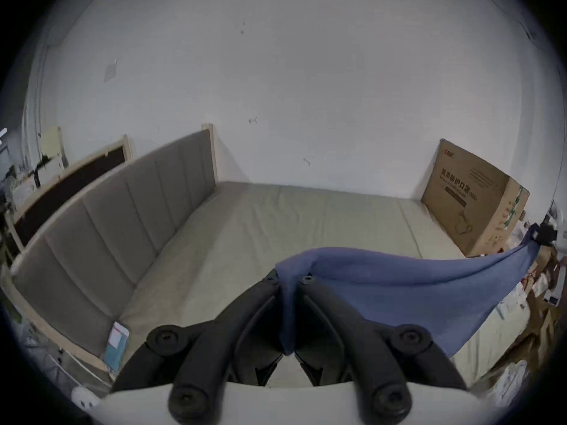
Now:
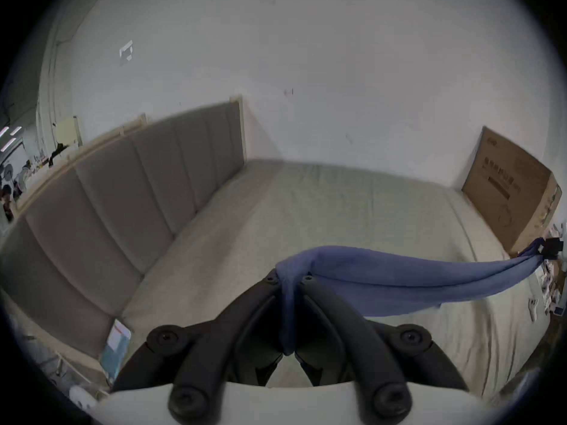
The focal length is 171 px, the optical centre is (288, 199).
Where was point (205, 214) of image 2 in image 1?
[182, 233]
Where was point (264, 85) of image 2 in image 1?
[232, 115]
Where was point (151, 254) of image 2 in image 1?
[141, 267]
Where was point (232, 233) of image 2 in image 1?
[204, 250]
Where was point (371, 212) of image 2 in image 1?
[322, 228]
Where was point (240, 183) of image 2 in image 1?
[211, 205]
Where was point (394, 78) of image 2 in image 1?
[348, 104]
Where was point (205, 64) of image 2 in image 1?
[180, 93]
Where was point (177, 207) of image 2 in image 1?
[160, 229]
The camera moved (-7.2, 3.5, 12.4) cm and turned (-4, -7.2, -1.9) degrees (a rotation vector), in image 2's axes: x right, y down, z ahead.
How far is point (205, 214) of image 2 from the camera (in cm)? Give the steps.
Match in image 1: (182, 233)
Lens distortion: too large to triangulate
Estimated depth: about 55.8 cm
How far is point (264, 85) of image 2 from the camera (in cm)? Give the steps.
Match in image 1: (232, 115)
Lens distortion: too large to triangulate
Estimated depth: about 74.0 cm
